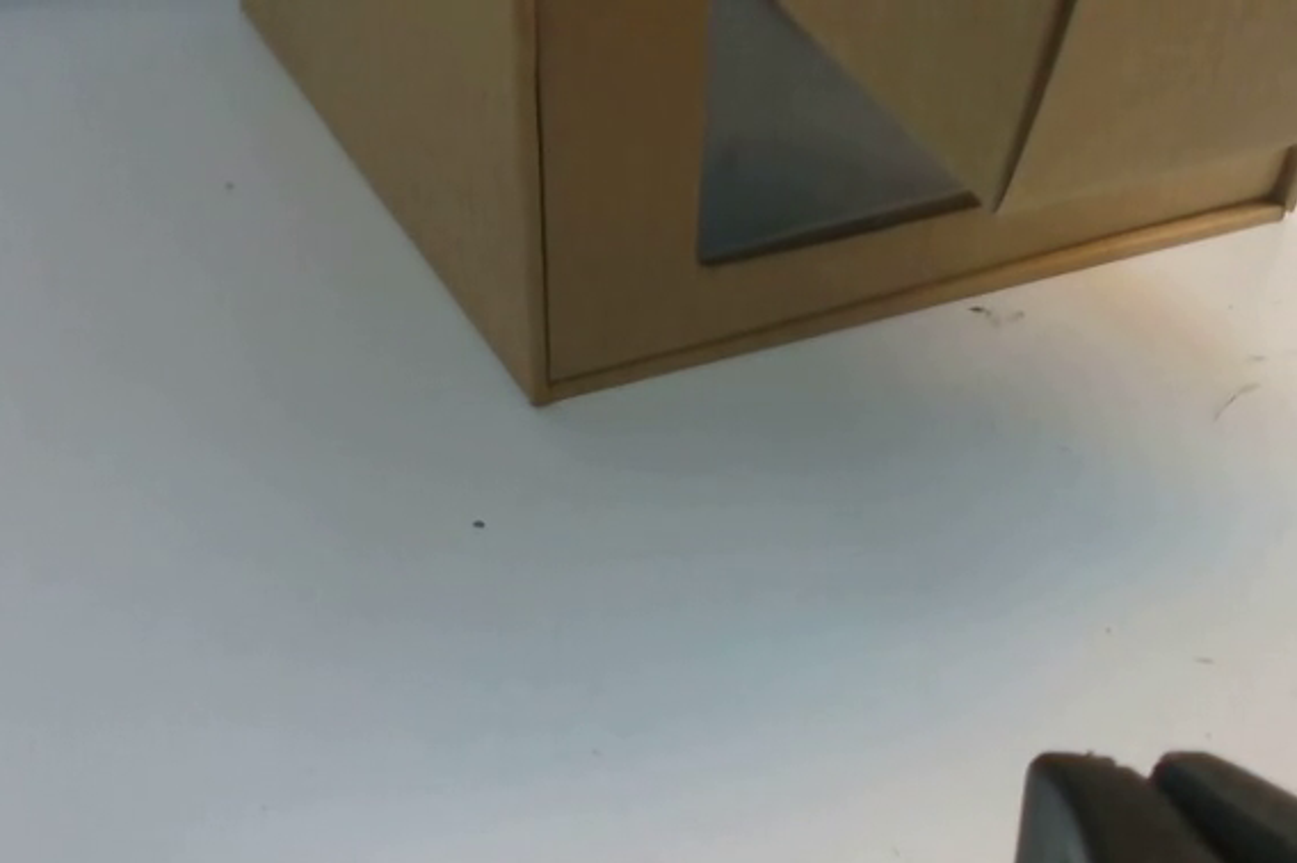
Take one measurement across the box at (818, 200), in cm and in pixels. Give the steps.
Real size ≈ 30.9 cm
Endpoints: (384, 200), (1291, 200)
Size in pixels = 1291 − 384 = 907 px
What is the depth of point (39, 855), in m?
0.283
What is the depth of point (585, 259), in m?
0.374
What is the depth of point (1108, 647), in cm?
32.2
